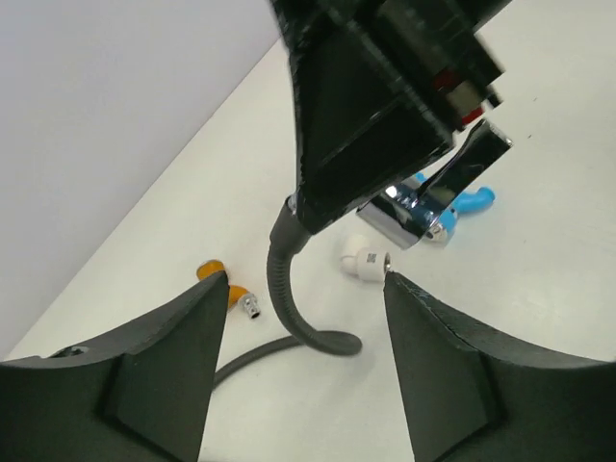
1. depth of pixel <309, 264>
Approximately 48.4 cm
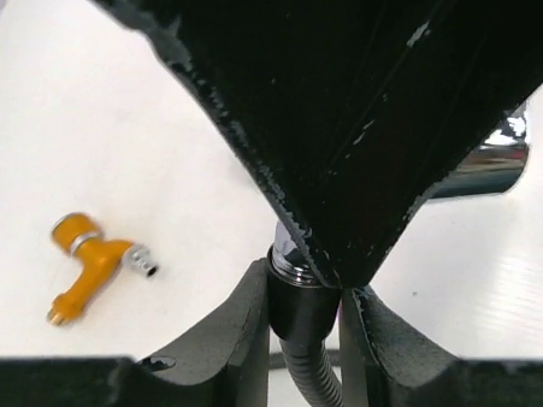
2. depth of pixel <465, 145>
Approximately 8.6 cm
